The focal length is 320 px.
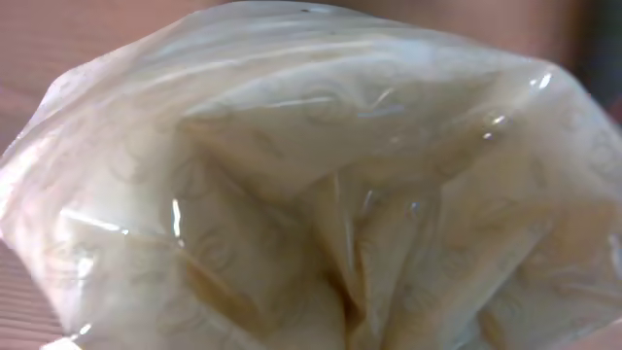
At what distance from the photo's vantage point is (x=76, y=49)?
25.1 cm

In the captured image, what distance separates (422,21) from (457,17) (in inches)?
1.04

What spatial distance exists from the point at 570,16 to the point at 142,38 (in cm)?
31.9

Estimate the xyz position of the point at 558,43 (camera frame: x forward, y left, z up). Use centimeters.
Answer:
(23.3, -18.2, 9.9)

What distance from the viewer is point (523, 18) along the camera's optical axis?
234 mm

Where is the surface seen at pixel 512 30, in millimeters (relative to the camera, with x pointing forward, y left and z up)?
(234, -149, 109)

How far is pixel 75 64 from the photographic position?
0.251 m

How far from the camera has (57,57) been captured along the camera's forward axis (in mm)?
252

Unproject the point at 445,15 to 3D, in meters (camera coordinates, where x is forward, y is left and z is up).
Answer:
(0.236, -0.100, 0.121)

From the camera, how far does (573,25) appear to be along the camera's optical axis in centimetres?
22.8

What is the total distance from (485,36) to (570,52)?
6.0 cm

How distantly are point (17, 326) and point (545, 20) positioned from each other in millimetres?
483

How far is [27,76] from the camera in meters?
0.253

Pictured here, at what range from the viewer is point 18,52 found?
253 mm

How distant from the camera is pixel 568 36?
231 mm

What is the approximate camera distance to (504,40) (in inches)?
9.23
